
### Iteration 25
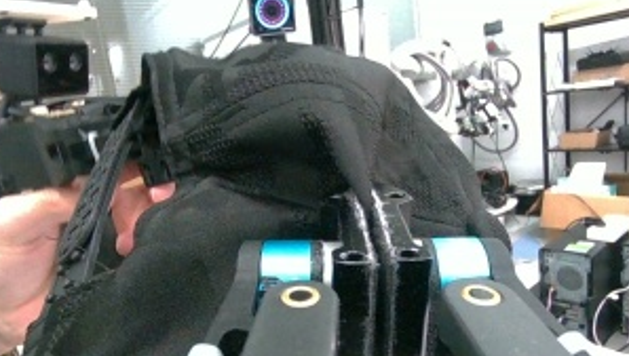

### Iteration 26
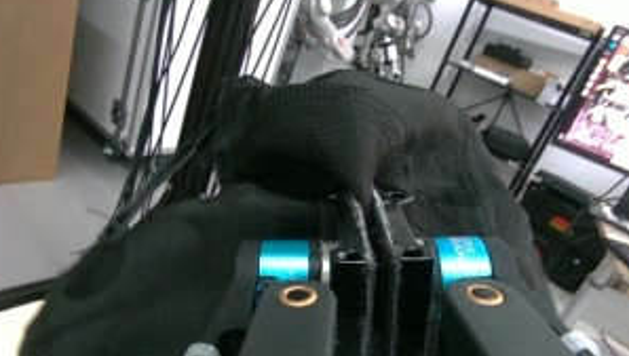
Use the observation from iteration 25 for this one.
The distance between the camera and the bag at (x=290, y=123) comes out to 125 millimetres.
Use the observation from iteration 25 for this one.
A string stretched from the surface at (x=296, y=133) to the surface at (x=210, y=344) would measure 68 millimetres.
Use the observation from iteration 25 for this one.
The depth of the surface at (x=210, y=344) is 69 millimetres.
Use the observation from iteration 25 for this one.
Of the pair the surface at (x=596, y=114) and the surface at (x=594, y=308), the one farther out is the surface at (x=596, y=114).
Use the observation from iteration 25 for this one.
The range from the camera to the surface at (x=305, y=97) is 130 millimetres.
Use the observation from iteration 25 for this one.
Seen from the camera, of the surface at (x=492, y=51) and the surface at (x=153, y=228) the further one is the surface at (x=492, y=51).
